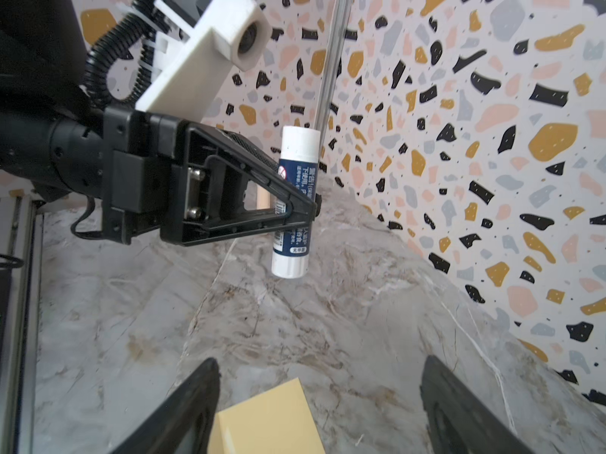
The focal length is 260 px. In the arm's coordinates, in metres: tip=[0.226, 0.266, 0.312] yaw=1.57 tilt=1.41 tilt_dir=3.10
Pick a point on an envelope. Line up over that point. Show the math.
Envelope: at (267, 420)
Going straight down, the gripper lands: below the picture
Error right in the picture ≈ -0.007 m
Error up in the picture ≈ 0.080 m
Picture right, in the arm's axes = (cos(yaw), sin(yaw)) = (cos(1.57), sin(1.57)) = (0.001, 1.000)
Picture up, in the arm's axes = (-sin(yaw), cos(yaw)) = (-1.000, 0.001)
Move = error right × picture right + error up × picture up = -0.007 × (0.001, 1.000) + 0.080 × (-1.000, 0.001) = (-0.080, -0.007) m
New position = tip + move = (0.226, 0.266) + (-0.080, -0.007) = (0.146, 0.259) m
Length of the move = √((-0.080)² + (-0.007)²) = 0.080 m
Lined up before the move (within 0.02 m)? 0.080 ≥ 0.02, so no
